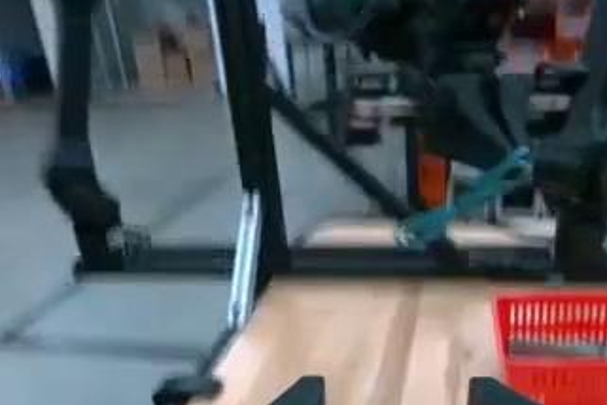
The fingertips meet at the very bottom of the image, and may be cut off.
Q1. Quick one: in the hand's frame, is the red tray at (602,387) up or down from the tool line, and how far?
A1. down 0.168 metres

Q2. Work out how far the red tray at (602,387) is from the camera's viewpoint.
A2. 0.457 metres

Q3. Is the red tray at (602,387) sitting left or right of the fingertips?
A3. right

